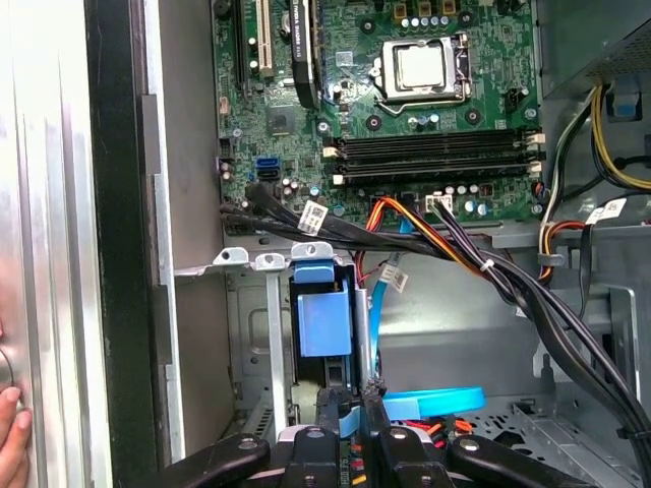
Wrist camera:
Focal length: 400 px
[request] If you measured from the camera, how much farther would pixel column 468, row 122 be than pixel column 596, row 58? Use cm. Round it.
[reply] ~6 cm
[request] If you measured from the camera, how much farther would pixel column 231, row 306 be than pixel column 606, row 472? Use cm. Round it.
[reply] ~10 cm
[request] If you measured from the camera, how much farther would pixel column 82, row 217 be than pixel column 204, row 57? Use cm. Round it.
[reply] ~5 cm
